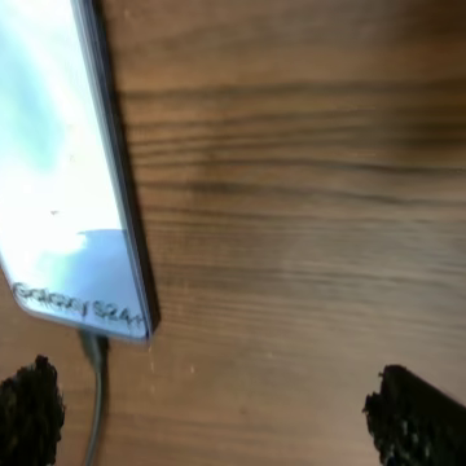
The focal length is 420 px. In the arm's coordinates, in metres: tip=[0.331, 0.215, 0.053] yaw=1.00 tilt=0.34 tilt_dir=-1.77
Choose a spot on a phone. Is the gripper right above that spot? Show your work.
Phone: pixel (11, 57)
Where the gripper would land: (283, 245)
Offset right in the image: about -0.090 m
Offset up in the image: about 0.056 m
Image right, in the arm's axes = (cos(yaw), sin(yaw)) = (cos(1.00), sin(1.00)) = (0.540, 0.841)
Image up, in the arm's axes = (-sin(yaw), cos(yaw)) = (-0.841, 0.540)
Move = offset right * image right + offset up * image up = -0.090 * (0.540, 0.841) + 0.056 * (-0.841, 0.540) = (-0.096, -0.045) m
Goal = tip + move = (0.331, 0.215) + (-0.096, -0.045) = (0.235, 0.170) m
Distance to move = sqrt((-0.096)^2 + (-0.045)^2) = 0.106 m
Lined up (within 0.02 m)? 0.106 >= 0.02, so no
